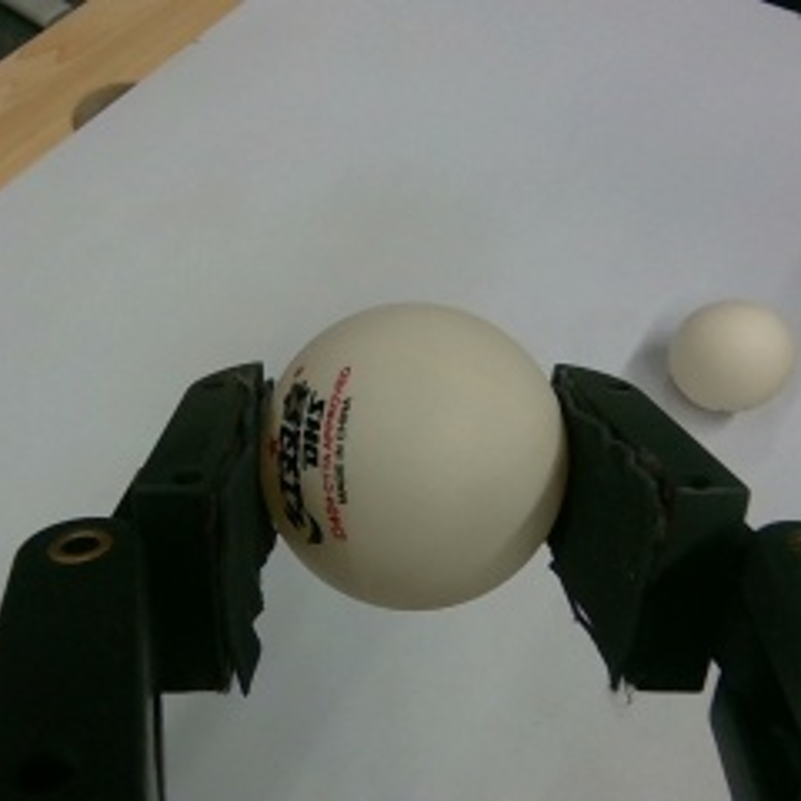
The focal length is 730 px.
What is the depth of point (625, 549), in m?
0.079
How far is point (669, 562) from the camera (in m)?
0.074
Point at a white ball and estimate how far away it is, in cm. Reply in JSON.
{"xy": [732, 348], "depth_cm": 24.1}
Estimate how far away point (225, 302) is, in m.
0.295
